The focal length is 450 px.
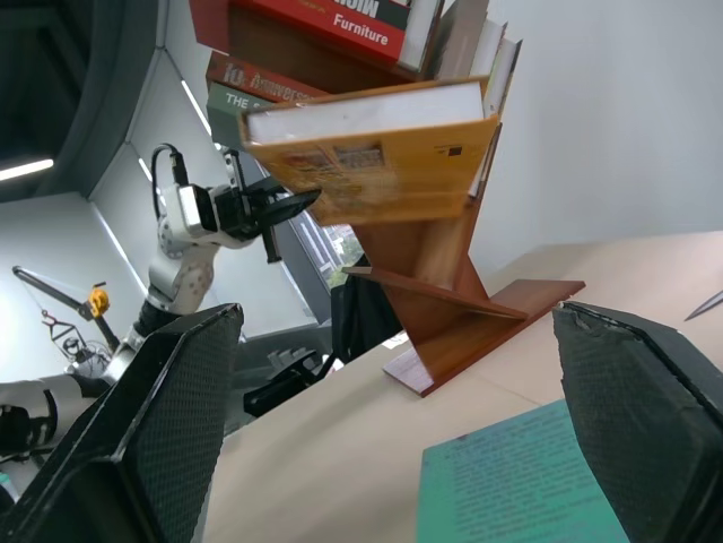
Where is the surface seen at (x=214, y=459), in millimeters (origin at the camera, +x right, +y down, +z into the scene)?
(-26, 35, 83)

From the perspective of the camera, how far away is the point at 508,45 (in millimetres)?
582

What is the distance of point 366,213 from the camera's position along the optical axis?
537mm

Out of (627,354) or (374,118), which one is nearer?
(627,354)

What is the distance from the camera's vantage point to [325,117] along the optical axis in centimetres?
31.4

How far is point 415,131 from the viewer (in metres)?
0.307

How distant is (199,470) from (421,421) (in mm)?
444

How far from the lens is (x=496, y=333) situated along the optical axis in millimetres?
578

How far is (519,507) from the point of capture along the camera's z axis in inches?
11.16

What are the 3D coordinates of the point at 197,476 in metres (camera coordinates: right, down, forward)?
(-0.027, 0.035, 0.075)

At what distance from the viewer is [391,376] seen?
0.648 metres

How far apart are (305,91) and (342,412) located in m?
0.425

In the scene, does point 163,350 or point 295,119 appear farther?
point 295,119

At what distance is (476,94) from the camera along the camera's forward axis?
29.8cm

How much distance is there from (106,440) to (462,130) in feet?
0.977

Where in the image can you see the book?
(373,158)

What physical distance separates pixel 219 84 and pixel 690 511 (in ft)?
1.618

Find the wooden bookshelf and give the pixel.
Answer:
[453, 307]

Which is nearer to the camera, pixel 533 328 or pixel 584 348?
pixel 584 348
